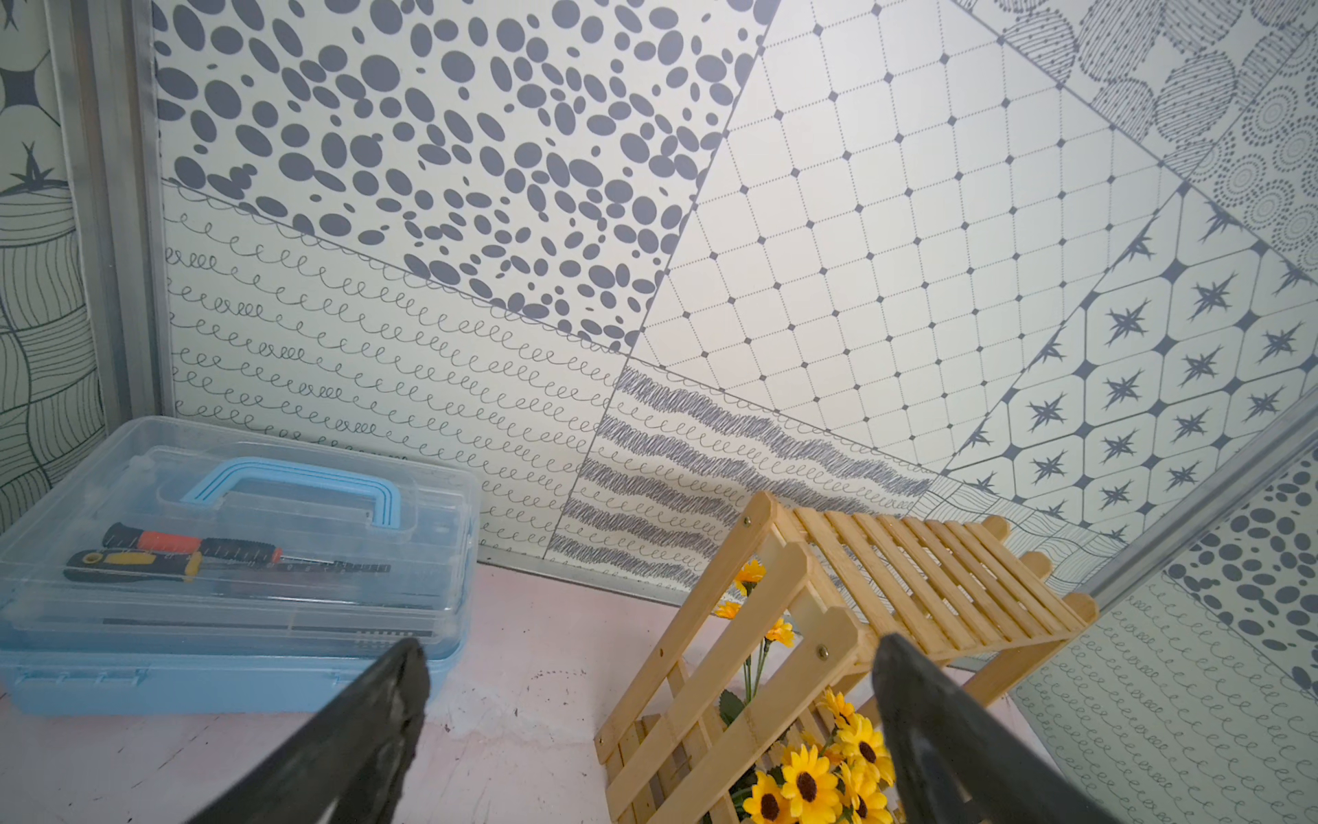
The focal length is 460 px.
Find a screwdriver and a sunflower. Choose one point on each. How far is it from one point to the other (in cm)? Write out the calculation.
Screwdriver: pixel (240, 551), depth ≈ 32.7 cm
Sunflower: pixel (807, 779), depth ≈ 27.7 cm
Offset in the image plane ≈ 40.2 cm
Depth offset = 32.7 - 27.7 = 5.0 cm
Total distance = √(offset in the image plane² + depth offset²) = √(40.2² + 5.0²) = 40.5 cm
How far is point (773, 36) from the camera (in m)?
0.34
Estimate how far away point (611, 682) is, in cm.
46.4
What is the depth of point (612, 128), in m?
0.36
